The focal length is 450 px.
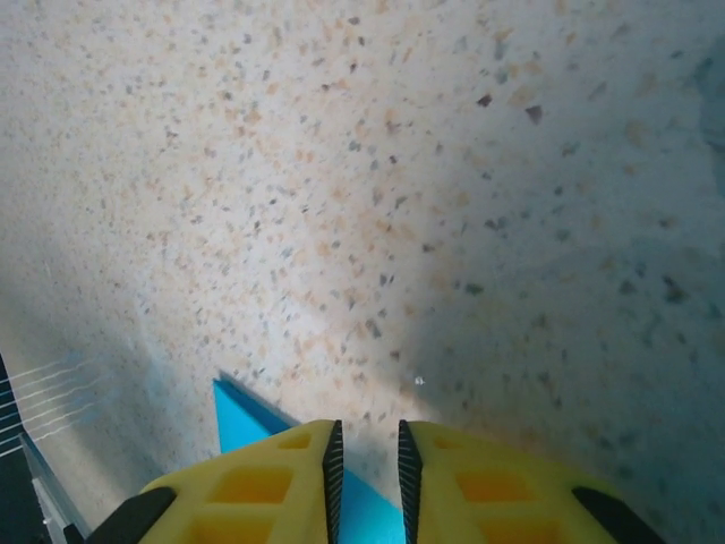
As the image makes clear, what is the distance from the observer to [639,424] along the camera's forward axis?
0.225 feet

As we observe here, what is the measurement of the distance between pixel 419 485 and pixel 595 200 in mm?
51

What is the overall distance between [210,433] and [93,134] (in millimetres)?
132

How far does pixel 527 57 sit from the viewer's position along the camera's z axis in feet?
0.21

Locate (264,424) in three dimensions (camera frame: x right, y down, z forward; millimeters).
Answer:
(-31, 46, 139)

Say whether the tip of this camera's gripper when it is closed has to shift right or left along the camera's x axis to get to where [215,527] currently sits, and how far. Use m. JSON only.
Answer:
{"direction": "left", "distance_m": 0.021}

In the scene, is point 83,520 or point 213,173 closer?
point 213,173

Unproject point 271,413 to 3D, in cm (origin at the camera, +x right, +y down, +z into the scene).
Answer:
(-3.0, 4.3, 14.1)

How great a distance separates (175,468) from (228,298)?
0.13m

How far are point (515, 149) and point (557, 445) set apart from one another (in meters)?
0.05

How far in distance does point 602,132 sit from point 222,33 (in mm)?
93

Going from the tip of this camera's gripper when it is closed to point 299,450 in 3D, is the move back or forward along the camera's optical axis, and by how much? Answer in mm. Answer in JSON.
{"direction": "back", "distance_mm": 19}

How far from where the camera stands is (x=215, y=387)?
160mm

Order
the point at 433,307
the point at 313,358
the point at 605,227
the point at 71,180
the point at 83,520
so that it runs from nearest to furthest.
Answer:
the point at 605,227
the point at 433,307
the point at 313,358
the point at 71,180
the point at 83,520

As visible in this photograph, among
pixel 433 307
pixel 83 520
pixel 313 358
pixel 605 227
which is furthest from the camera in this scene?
pixel 83 520

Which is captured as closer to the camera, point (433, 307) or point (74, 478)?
point (433, 307)

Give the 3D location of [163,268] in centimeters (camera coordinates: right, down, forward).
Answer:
(-7.7, -0.3, 16.9)

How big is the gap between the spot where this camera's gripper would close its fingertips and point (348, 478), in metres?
0.04

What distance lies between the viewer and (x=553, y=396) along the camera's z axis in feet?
0.25

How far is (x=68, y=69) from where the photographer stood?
180mm

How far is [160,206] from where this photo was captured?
0.515 feet

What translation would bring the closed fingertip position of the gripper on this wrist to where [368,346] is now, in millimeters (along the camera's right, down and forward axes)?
(0, -18, 11)

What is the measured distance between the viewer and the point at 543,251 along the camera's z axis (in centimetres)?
7.2

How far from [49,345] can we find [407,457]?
369 mm

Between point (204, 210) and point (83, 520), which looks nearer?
point (204, 210)

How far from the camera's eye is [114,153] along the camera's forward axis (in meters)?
0.17

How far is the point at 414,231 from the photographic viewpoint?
8.7 centimetres
